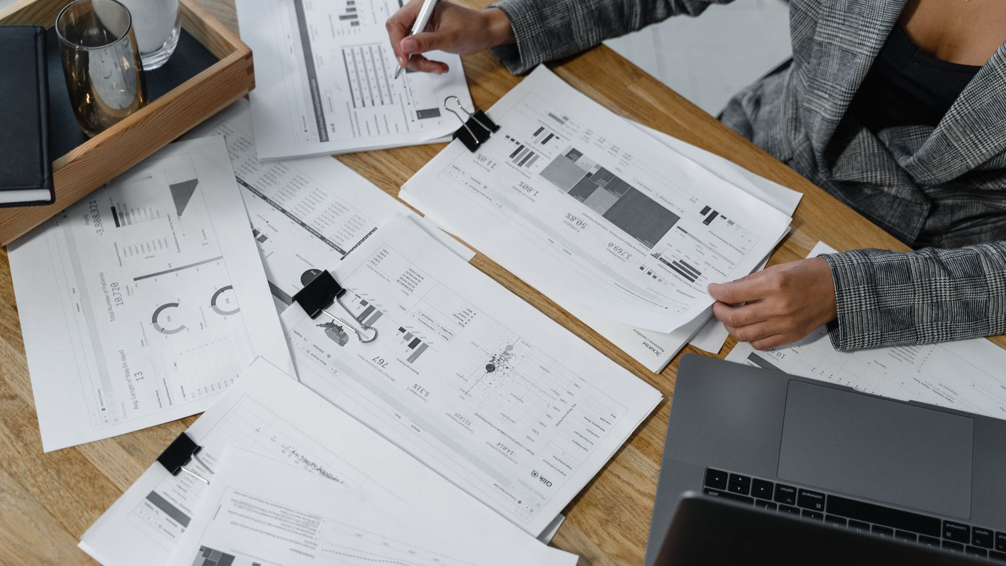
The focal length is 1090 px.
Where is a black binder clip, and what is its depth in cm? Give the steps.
Location: (325, 300)
Opposite edges: (306, 285), (373, 340)
Apparent span = √((373 − 306)² + (340 − 285)²) = 87 px
Physical span ≈ 7.5 cm
Distance from the camera = focal length × physical span / apparent span = 1090 × 7.5 / 87 = 94.0 cm
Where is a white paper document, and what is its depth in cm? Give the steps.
Location: (596, 208)
Opposite edges: (439, 154), (755, 265)
Apparent span = √((755 − 439)² + (265 − 154)²) = 335 px
Physical span ≈ 31.0 cm
Distance from the camera = focal length × physical span / apparent span = 1090 × 31.0 / 335 = 100.9 cm
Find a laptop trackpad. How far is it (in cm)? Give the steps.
Location: (877, 449)
Opposite edges: (783, 423), (970, 475)
Apparent span = √((970 − 783)² + (475 − 423)²) = 194 px
Physical span ≈ 15.9 cm
Distance from the camera = focal length × physical span / apparent span = 1090 × 15.9 / 194 = 89.3 cm
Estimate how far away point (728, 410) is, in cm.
91.2
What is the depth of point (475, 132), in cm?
103.7
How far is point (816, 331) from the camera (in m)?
0.978
